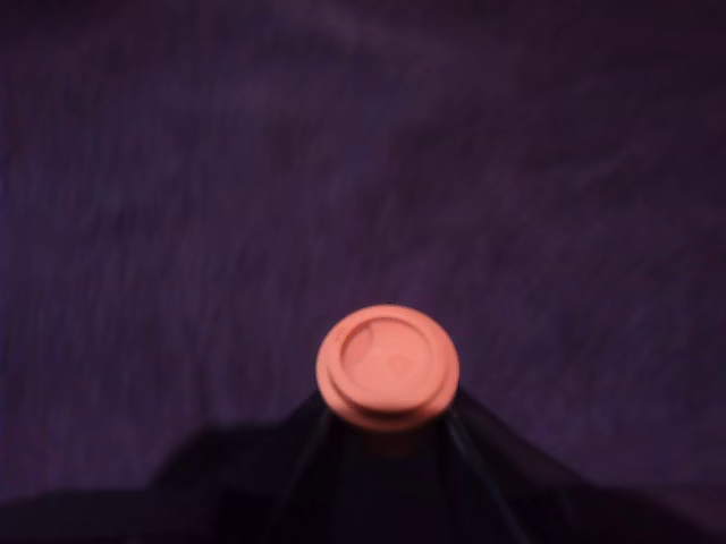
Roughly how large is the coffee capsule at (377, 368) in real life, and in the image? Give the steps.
Actual size ≈ 2.7 cm
Edge pixels: (315, 368), (458, 368)
Apparent size = 458 − 315 = 143 px
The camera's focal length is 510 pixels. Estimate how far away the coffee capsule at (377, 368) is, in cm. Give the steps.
Distance = focal length × actual size / apparent size = 510 × 2.7 / 143 = 9.6 cm
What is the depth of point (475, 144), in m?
0.218
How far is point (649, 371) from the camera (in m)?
0.168
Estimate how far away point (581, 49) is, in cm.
26.2
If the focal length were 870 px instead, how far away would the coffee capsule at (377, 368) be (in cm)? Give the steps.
Distance = focal length × actual size / apparent size = 870 × 2.7 / 143 = 16.4 cm
